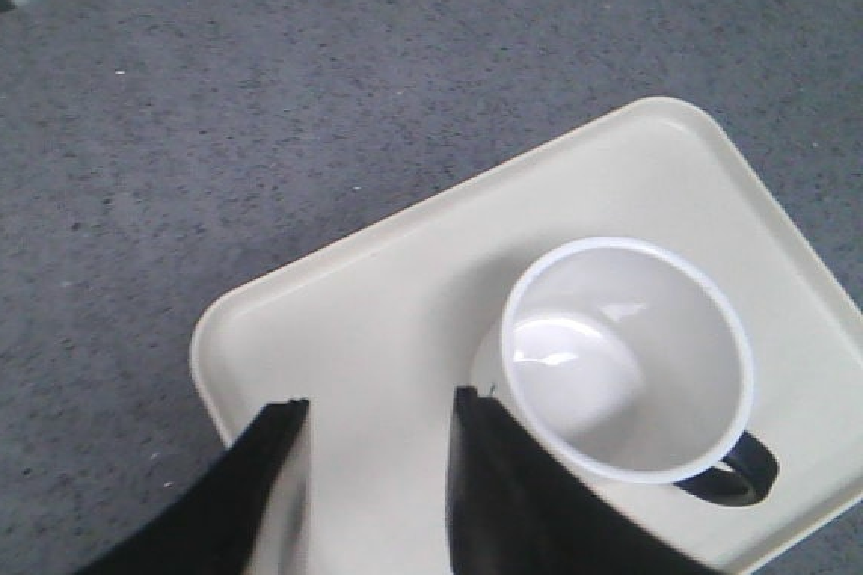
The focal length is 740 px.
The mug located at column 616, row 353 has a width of 3.8 inches.
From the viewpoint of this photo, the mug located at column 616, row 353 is 14.1 inches away.
